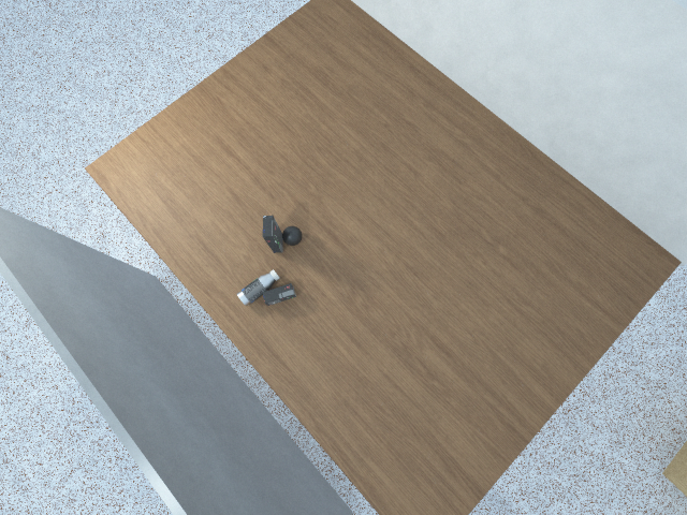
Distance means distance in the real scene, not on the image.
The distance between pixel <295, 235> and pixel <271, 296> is 181 millimeters.
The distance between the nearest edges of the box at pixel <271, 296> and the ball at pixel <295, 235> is 113 millimeters.
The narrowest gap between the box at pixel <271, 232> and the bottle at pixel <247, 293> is 56 millimeters.
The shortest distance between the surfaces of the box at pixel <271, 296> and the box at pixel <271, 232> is 105 millimeters.
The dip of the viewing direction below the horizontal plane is 74°.
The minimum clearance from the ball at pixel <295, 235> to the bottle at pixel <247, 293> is 82 millimeters.
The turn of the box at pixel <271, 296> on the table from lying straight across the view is 18°.
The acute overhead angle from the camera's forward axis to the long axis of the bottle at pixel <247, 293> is 55°.
